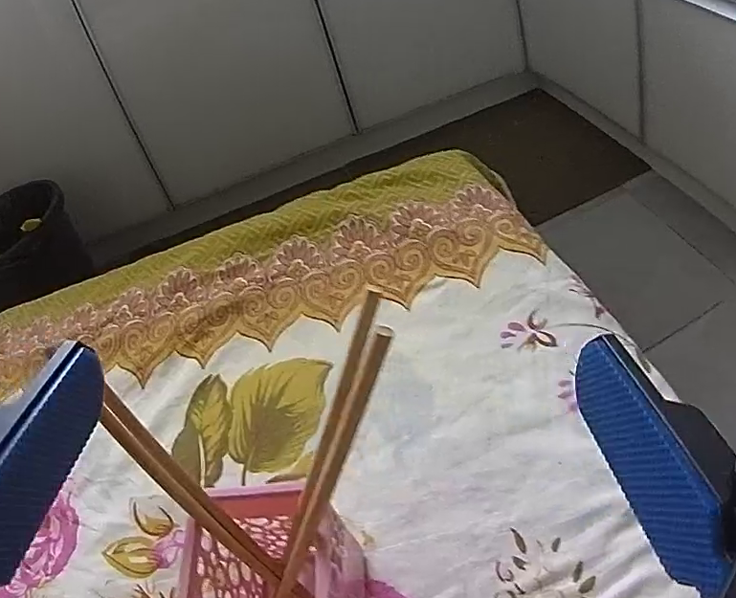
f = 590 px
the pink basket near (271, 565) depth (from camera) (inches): 11.9
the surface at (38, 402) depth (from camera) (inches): 3.5
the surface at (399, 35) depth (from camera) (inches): 41.7
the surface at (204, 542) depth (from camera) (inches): 11.7
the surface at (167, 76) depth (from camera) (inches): 38.0
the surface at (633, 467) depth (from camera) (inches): 3.7
